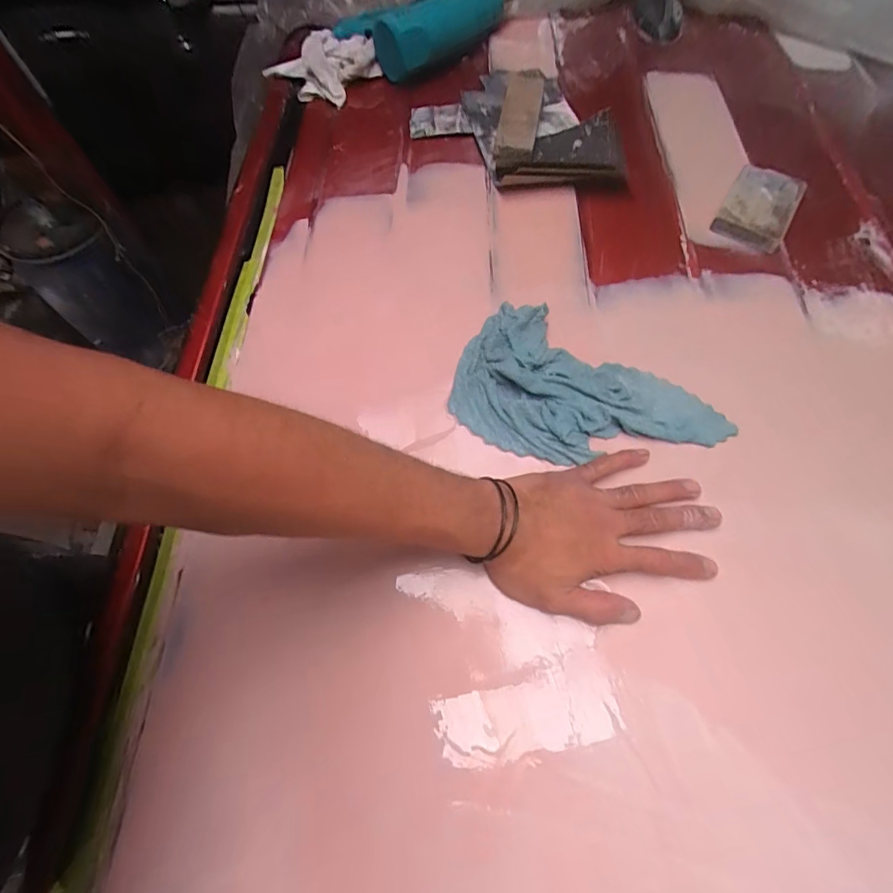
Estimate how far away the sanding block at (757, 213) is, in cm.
50.8
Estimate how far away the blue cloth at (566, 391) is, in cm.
40.9
